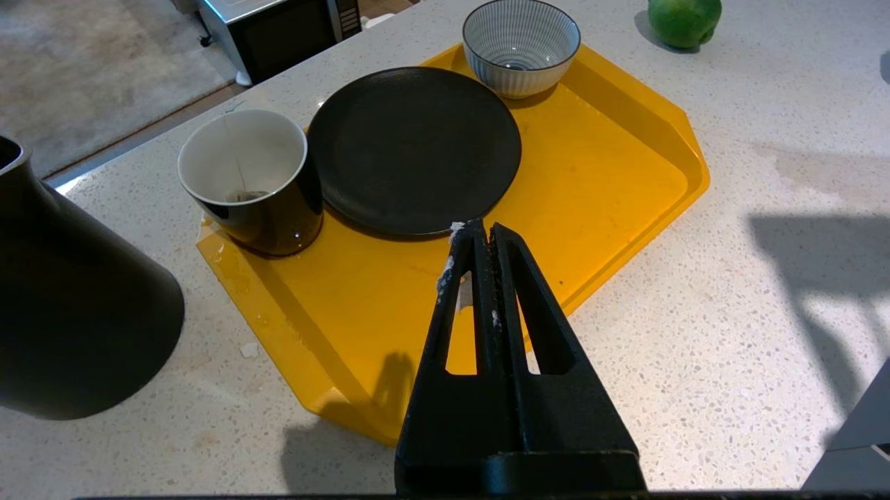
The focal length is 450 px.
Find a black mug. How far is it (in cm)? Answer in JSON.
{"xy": [248, 174], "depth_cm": 37.6}
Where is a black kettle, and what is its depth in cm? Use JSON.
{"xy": [91, 297], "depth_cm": 27.8}
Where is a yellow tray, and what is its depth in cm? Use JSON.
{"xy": [335, 303], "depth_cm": 37.0}
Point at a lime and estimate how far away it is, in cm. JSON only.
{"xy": [693, 26], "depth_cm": 49.8}
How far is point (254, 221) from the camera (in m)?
0.319
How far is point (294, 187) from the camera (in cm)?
31.6
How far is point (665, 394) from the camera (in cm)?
33.8
